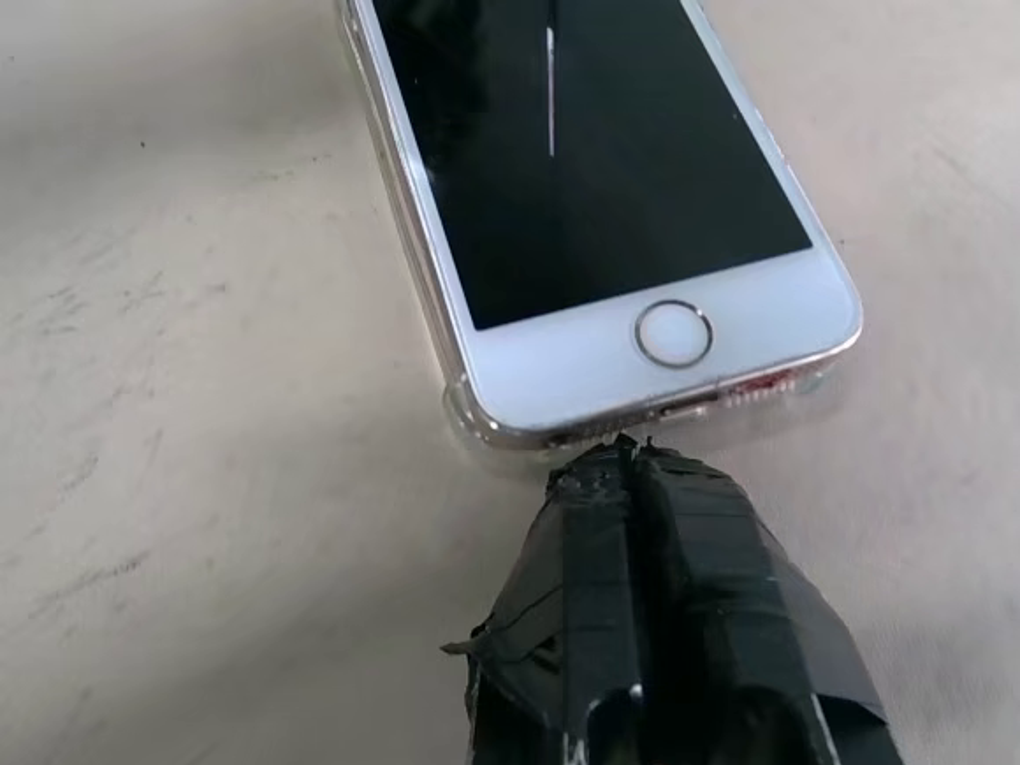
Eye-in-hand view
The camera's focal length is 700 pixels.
### Edge to edge, how wide is the round home button, in mm? No need to be exact. Number only.
11

### So how far away from us is the round home button in this picture, in mm? No need to be exact. Number only.
100

